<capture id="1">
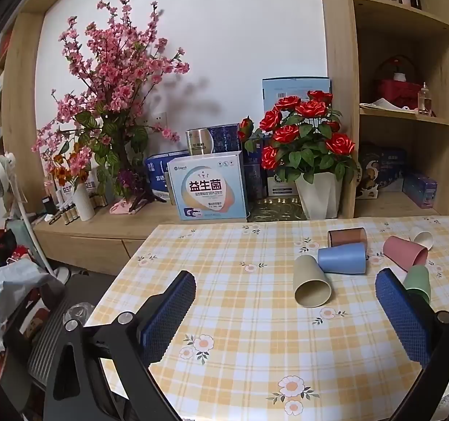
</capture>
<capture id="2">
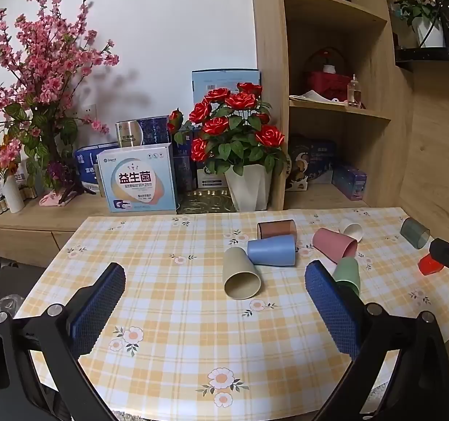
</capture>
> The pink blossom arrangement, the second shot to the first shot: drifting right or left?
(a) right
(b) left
a
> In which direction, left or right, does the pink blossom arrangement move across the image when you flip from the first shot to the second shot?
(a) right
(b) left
b
